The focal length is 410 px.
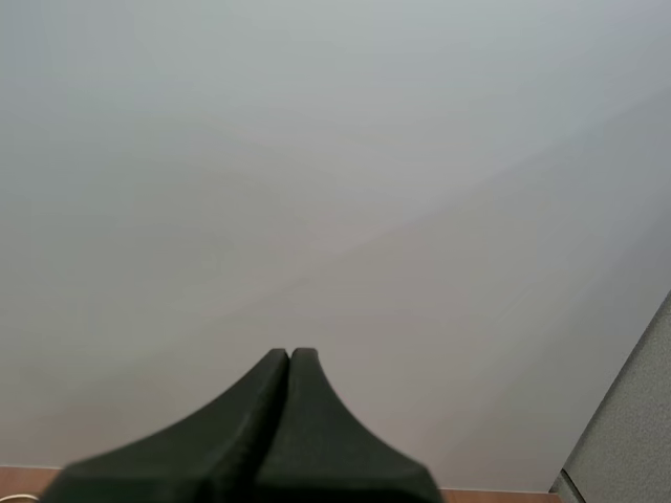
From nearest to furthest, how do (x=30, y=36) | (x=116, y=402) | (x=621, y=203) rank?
1. (x=30, y=36)
2. (x=621, y=203)
3. (x=116, y=402)

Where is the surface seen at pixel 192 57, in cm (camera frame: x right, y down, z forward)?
(-11.3, -15.4, 31.1)

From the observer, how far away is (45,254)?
39.0cm

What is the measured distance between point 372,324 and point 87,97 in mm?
334

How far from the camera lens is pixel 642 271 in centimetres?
42.2

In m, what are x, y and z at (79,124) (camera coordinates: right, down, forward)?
(-0.214, -0.109, 0.333)

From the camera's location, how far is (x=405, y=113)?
33.6 cm

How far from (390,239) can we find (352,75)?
15.1 cm

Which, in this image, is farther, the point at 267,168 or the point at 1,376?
the point at 1,376

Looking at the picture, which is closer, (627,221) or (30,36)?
(30,36)

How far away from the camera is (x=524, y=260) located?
1.341 ft

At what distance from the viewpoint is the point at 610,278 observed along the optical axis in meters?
0.424

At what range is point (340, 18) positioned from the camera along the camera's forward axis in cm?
30.1

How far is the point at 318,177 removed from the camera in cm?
36.0

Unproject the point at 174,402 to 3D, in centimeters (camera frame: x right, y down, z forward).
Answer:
(-19.7, 17.8, 48.8)

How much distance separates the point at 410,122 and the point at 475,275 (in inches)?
6.75

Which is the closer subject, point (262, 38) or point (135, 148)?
point (262, 38)

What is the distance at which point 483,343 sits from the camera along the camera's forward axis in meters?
0.459

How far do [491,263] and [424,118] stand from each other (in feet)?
0.536

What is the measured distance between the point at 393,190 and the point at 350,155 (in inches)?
2.00

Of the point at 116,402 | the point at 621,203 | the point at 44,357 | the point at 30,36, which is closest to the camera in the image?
the point at 30,36

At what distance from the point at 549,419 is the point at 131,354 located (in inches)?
20.63

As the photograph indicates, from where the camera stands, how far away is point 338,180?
36.2cm
